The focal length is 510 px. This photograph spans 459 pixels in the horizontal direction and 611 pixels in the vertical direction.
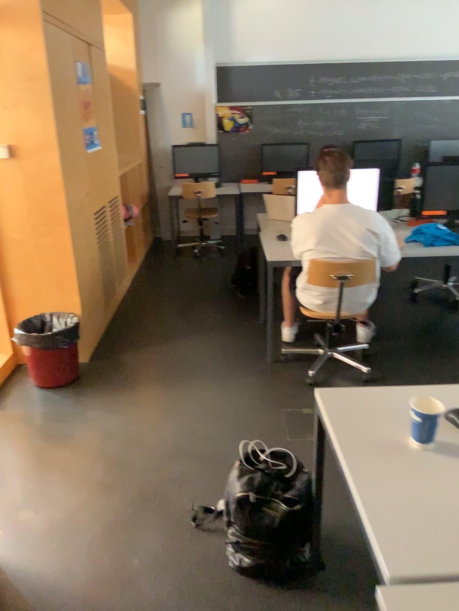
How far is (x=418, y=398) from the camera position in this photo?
1.41 m

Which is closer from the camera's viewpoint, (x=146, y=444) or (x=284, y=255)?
(x=146, y=444)

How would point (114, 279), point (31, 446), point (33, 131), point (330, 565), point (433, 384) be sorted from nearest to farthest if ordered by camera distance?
point (330, 565) < point (31, 446) < point (433, 384) < point (33, 131) < point (114, 279)

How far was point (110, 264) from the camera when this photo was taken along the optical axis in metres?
4.24

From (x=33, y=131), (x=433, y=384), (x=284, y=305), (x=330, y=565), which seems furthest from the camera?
(x=284, y=305)

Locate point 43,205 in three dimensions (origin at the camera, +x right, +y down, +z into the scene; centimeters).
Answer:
(-113, -57, 311)

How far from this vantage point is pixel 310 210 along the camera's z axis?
294cm

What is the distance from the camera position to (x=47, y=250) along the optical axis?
10.5 ft

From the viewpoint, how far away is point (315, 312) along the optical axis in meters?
2.99

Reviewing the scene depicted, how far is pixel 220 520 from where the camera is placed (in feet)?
6.59

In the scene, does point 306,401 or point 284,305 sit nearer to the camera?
point 306,401

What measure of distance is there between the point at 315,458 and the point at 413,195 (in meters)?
2.55

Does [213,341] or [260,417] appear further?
[213,341]

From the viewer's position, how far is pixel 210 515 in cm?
202

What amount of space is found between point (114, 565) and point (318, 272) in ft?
5.77

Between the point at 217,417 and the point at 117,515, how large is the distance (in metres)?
0.81

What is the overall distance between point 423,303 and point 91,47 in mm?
3174

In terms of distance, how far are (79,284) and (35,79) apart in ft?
4.03

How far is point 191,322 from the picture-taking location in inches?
158

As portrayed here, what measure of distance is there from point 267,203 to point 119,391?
1.91 meters

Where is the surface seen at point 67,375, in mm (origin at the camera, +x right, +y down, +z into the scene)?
(-983, 463, 3100)

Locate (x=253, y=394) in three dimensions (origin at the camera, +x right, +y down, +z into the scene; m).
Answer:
(0.15, 0.56, 2.98)

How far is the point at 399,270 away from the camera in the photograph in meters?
4.28
